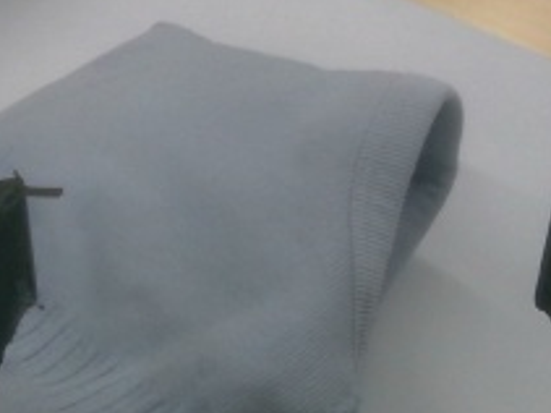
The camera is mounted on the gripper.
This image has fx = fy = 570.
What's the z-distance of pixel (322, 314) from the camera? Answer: 12.1 centimeters
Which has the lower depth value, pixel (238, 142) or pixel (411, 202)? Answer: pixel (238, 142)
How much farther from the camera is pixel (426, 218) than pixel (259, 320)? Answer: 5.6 centimeters
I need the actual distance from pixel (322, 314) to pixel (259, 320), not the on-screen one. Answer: 1.3 centimeters
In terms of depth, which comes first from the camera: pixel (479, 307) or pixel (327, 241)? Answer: pixel (327, 241)
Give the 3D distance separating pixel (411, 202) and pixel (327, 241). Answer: 5.3 centimeters
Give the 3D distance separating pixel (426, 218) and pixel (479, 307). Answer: 4.3 centimeters
